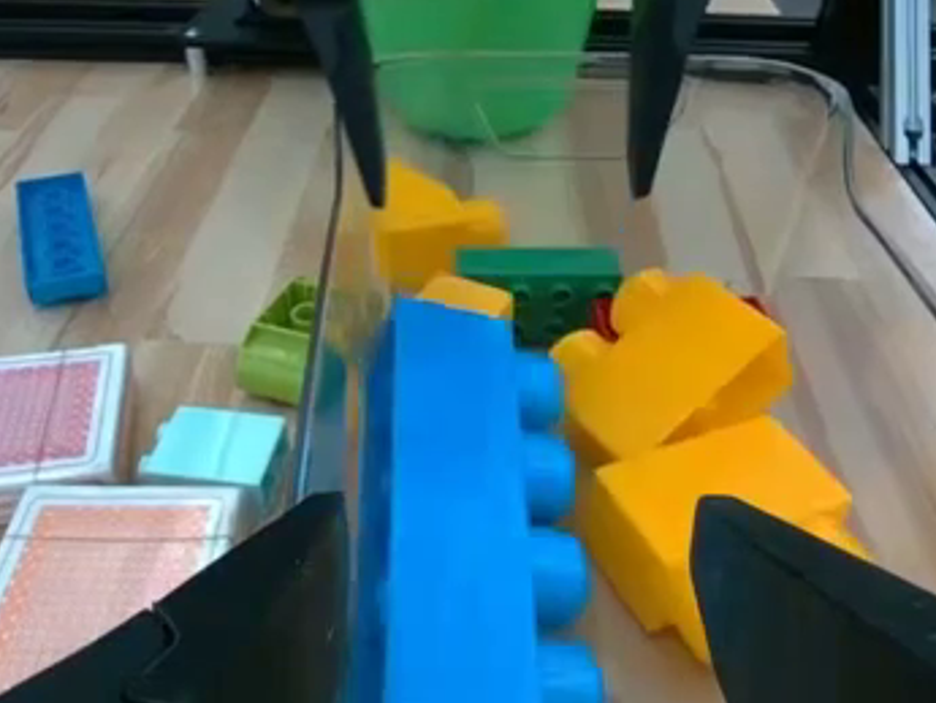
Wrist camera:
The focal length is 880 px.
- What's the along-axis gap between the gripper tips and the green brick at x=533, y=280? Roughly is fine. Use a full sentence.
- In the pointing direction, the distance still to close between the jaws and the green brick at x=533, y=280 is 223 mm.
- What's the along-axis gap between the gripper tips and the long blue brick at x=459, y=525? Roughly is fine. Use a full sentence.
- In the pointing direction, the distance still to close between the jaws and the long blue brick at x=459, y=525 is 101 mm.
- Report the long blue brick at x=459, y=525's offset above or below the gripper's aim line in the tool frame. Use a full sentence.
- The TCP, moving up or down in the gripper frame to center on the long blue brick at x=459, y=525, needs to go 55 mm down.
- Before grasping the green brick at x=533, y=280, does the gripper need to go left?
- No
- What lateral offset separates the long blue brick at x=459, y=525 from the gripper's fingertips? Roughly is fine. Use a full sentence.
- The off-center distance of the long blue brick at x=459, y=525 from the gripper centerline is 8 mm left.
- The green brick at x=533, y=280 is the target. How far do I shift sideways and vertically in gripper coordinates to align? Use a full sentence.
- The sideways and vertical offset from the gripper's axis to the green brick at x=533, y=280 is 20 mm right and 21 mm down.
